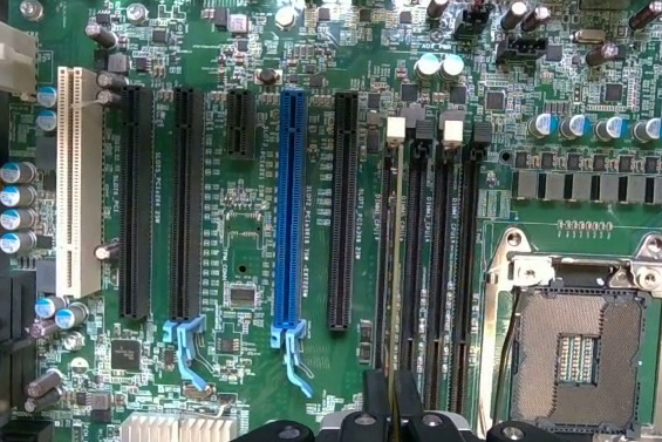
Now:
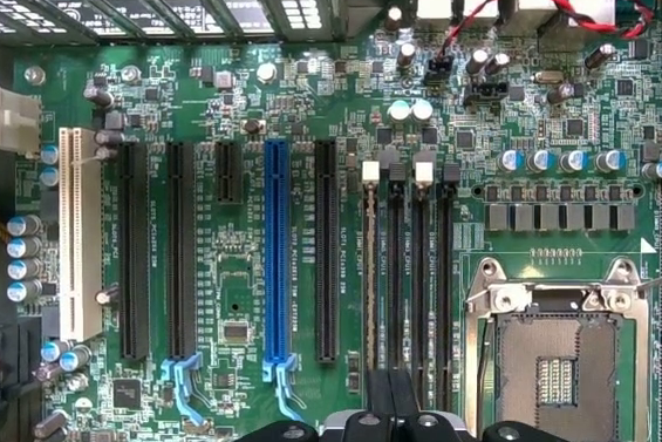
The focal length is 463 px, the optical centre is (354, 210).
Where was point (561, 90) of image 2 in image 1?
[604, 50]
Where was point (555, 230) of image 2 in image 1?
[586, 201]
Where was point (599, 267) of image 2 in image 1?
[629, 243]
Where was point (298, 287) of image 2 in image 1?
[310, 251]
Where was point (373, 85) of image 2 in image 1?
[399, 36]
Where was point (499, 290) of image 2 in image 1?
[523, 262]
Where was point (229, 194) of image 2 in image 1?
[240, 147]
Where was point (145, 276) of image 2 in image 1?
[148, 232]
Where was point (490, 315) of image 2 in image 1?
[512, 288]
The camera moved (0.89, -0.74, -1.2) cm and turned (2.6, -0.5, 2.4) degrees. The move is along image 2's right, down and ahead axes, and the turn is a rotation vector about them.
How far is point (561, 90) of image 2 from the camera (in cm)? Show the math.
In image 1: (604, 50)
Lens distortion: small
With the camera's turn undone = (604, 50) rotated by (-2.6, 0.5, -2.4) degrees = (599, 62)
Shift in x = 599 - 561 = 38 px
Pixels from centre = 599 - 354 = 245 px
Depth = (focal length · move right - pixels from centre · move ahead) / shift = (463 · 0.89 - 245 · (-1.2)) / 38 = (412.07 - (-294)) / 38 = 706.07 / 38 = 18.6 cm
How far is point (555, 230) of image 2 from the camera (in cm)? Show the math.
In image 1: (586, 201)
Lens distortion: small
With the camera's turn undone = (586, 201) rotated by (-2.6, 0.5, -2.4) degrees = (591, 212)
Shift in x = 591 - 555 = 36 px
Pixels from centre = 591 - 354 = 237 px
Depth = (focal length · move right - pixels from centre · move ahead) / shift = (463 · 0.89 - 237 · (-1.2)) / 36 = (412.07 - (-284.4)) / 36 = 696.47 / 36 = 19.3 cm
